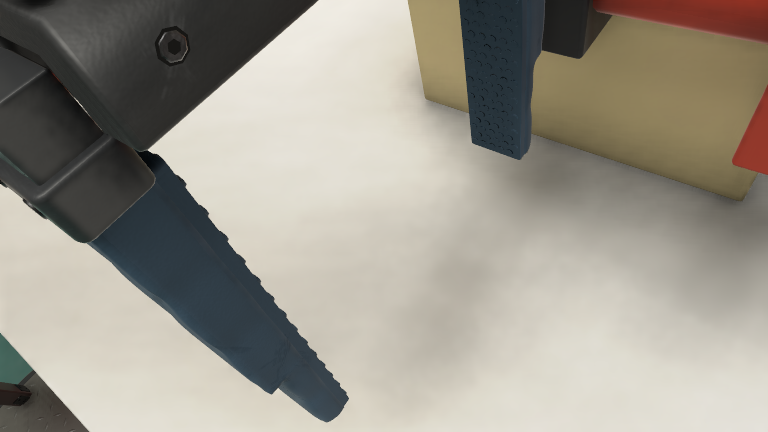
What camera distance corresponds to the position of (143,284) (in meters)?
0.09

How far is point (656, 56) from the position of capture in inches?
10.45

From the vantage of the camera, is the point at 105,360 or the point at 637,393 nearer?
the point at 637,393

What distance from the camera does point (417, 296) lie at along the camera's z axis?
0.31m

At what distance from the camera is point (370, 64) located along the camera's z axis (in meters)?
0.45

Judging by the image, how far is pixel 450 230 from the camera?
0.33 m

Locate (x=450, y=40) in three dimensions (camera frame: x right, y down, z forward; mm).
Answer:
(44, -115, 343)

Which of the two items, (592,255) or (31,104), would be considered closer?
(31,104)

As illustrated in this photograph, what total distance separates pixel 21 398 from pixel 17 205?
33.60 inches

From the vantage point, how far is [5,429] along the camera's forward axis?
3.469 ft

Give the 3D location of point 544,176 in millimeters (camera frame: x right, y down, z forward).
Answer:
(104, -26, 340)

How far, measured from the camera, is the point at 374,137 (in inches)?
15.48

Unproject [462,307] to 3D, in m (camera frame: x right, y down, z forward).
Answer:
(0.044, 0.052, 0.297)

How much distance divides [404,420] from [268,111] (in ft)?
0.91

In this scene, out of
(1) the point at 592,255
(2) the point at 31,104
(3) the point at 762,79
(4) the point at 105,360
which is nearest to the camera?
(2) the point at 31,104

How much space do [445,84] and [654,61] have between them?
5.74 inches

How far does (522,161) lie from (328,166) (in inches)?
5.41

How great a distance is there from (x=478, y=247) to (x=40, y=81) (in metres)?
0.28

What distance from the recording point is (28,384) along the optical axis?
1.11m

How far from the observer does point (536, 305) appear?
0.29m

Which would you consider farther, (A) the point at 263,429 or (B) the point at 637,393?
(A) the point at 263,429

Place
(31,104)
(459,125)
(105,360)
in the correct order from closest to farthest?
(31,104) < (105,360) < (459,125)

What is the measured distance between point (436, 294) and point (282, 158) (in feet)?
0.55
